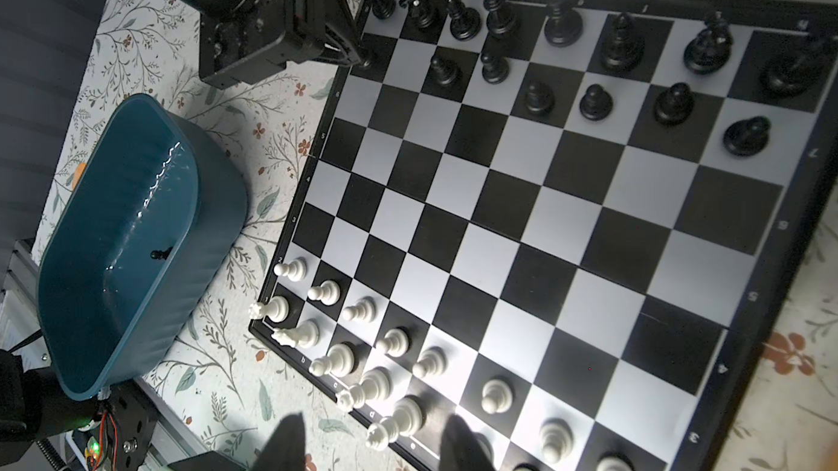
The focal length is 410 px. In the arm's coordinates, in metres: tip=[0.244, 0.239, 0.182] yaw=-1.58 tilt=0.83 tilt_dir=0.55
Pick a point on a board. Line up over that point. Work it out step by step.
Board: pixel (589, 254)
Spot straight below the gripper: (510, 354)
Offset right in the image ≈ 0.045 m
Offset up in the image ≈ 0.049 m
Image right, in the arm's axes = (cos(yaw), sin(yaw)) = (cos(-1.58), sin(-1.58)) = (-0.009, -1.000)
Image up, in the arm's axes = (-sin(yaw), cos(yaw)) = (1.000, -0.009)
Move = offset right · image right + offset up · image up = 0.045 · (-0.009, -1.000) + 0.049 · (1.000, -0.009) = (0.049, -0.045) m
Target = tip + move = (0.244, 0.239) + (0.049, -0.045) = (0.293, 0.194) m
Distance to move = √(0.049² + (-0.045)²) = 0.067 m
Lined up to begin with (within 0.02 m)? 0.067 ≥ 0.02, so no
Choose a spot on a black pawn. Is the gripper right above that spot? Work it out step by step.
Black pawn: pixel (746, 136)
Spot straight below the gripper: (510, 354)
Offset right in the image ≈ 0.111 m
Offset up in the image ≈ 0.093 m
Image right, in the arm's axes = (cos(yaw), sin(yaw)) = (cos(-1.58), sin(-1.58)) = (-0.009, -1.000)
Image up, in the arm's axes = (-sin(yaw), cos(yaw)) = (1.000, -0.009)
Move = offset right · image right + offset up · image up = 0.111 · (-0.009, -1.000) + 0.093 · (1.000, -0.009) = (0.092, -0.112) m
Target = tip + move = (0.244, 0.239) + (0.092, -0.112) = (0.336, 0.127) m
Distance to move = √(0.092² + (-0.112)²) = 0.145 m
Lined up (within 0.02 m)? 0.145 ≥ 0.02, so no
